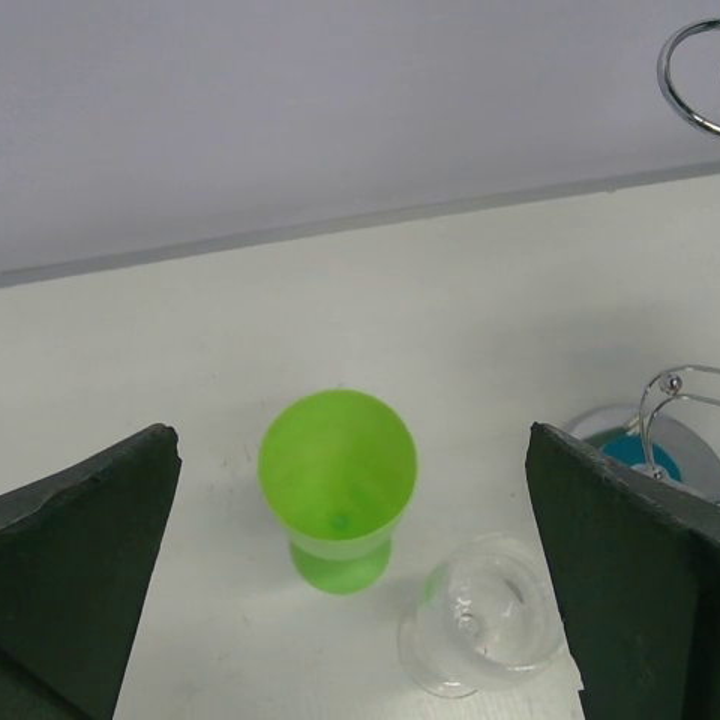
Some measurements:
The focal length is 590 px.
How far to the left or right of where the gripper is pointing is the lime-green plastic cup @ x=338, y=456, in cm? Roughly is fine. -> Roughly 1 cm to the left for the lime-green plastic cup @ x=338, y=456.
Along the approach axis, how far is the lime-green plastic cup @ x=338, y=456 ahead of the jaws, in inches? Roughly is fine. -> Roughly 4 in.
